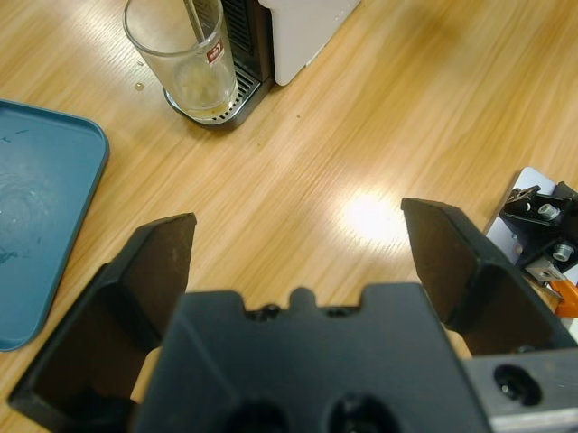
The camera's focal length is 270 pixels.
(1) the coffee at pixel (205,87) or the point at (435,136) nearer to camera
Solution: The coffee at pixel (205,87)
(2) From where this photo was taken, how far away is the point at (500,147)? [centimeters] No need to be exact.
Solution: About 31 cm
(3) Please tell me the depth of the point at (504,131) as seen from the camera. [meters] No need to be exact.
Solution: About 0.31 m
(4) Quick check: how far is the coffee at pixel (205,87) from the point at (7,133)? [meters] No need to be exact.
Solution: About 0.24 m
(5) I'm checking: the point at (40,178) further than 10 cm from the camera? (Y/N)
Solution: Y
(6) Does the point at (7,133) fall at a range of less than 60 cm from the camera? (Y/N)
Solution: Y
